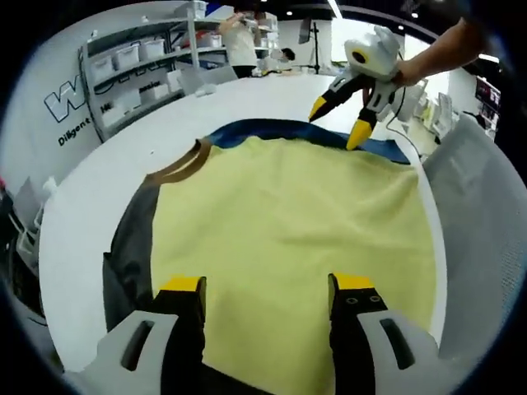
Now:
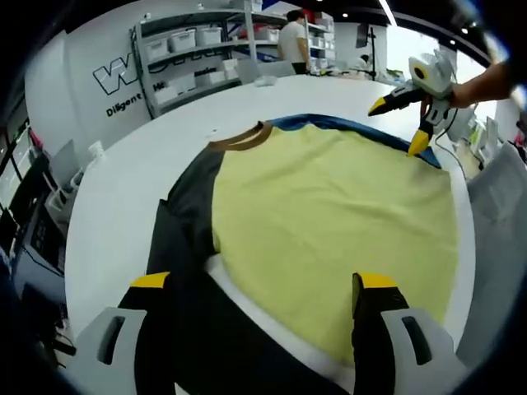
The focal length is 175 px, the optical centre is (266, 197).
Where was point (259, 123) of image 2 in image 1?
[197, 141]
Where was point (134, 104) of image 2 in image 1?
[84, 130]
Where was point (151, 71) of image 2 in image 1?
[97, 92]
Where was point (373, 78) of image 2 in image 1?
[317, 72]
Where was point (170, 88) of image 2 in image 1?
[117, 108]
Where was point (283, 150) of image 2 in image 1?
[223, 171]
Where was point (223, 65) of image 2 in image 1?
[167, 77]
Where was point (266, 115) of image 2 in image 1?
[206, 130]
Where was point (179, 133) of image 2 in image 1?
[121, 163]
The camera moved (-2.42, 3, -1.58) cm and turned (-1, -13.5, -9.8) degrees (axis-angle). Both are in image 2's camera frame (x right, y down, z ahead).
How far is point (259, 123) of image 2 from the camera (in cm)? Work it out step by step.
Same point in image 1: (197, 141)
Lens distortion: too large to triangulate
Depth: about 35.9 cm
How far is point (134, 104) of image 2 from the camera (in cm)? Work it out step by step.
Same point in image 1: (84, 130)
Lens distortion: too large to triangulate
Depth: about 157.2 cm
